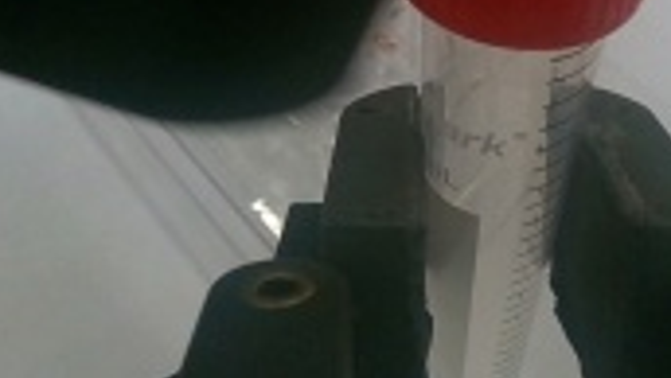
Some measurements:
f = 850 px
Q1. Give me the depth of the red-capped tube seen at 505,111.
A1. 3.0 inches

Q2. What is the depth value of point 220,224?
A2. 9.3 inches

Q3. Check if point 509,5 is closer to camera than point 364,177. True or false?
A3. True

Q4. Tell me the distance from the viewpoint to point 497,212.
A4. 3.4 inches

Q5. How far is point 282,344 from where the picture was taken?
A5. 2.7 inches

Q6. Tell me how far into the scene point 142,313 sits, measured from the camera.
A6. 8.8 inches

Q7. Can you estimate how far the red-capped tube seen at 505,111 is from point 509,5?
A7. 0.5 inches

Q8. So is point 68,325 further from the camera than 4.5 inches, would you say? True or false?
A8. True

